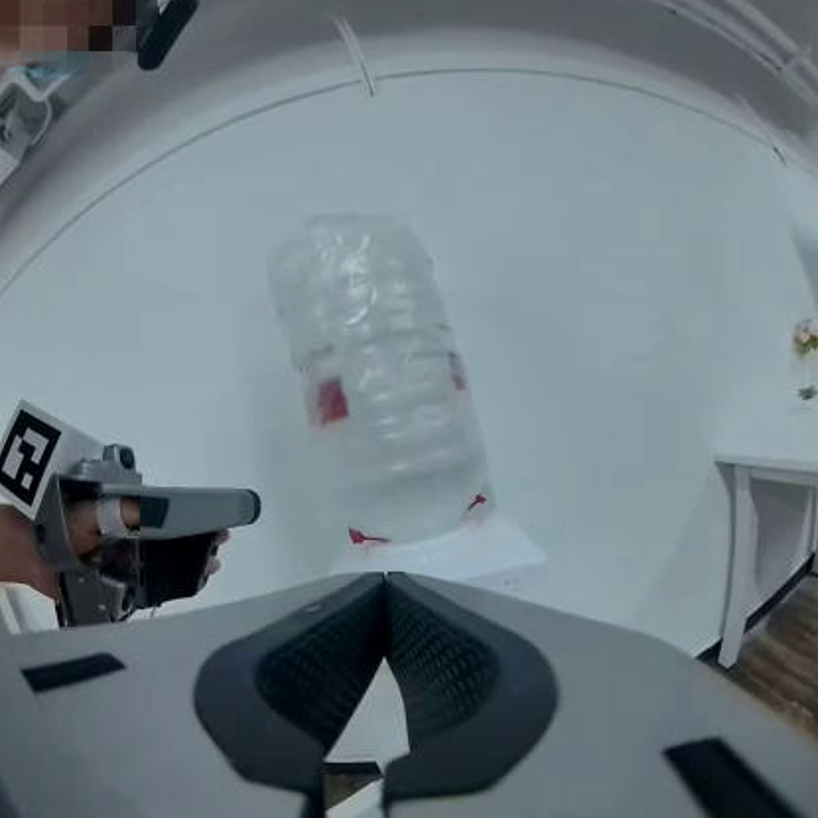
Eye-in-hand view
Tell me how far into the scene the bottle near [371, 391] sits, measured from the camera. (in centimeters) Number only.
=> 37.3
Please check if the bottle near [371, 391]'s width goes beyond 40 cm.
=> no
